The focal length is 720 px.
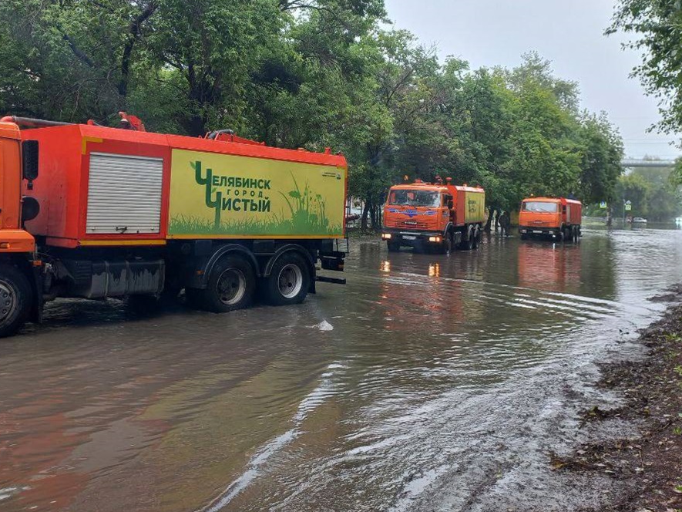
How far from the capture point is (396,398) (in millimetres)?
7160

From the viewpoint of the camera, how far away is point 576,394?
24.7 ft

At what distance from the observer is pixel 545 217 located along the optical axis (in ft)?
139

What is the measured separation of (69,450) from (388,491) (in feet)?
7.83

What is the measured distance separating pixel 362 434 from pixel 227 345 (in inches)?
152

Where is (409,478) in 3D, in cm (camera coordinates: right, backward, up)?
(47, -500, -154)

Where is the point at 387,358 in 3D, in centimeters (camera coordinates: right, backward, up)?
(57, -902, -128)

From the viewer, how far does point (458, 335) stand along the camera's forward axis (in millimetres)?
10867

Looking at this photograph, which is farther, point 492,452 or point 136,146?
point 136,146

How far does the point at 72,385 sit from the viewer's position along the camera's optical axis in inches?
279

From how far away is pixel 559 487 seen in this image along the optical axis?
484 cm

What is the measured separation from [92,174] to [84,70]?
960 centimetres

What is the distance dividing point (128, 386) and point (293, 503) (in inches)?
129

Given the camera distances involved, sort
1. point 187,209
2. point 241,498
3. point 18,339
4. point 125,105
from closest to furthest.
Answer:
point 241,498
point 18,339
point 187,209
point 125,105

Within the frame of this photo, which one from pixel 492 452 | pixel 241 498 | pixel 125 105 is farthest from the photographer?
pixel 125 105

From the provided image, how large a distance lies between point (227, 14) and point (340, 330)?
32.0 ft

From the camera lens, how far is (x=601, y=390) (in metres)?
7.74

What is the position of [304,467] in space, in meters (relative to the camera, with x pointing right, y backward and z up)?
(-0.27, -5.15, -1.51)

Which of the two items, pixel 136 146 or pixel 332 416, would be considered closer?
pixel 332 416

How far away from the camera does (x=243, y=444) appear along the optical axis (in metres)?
5.61

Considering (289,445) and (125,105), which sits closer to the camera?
(289,445)

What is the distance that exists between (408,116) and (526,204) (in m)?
9.11

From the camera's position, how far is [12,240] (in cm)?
901
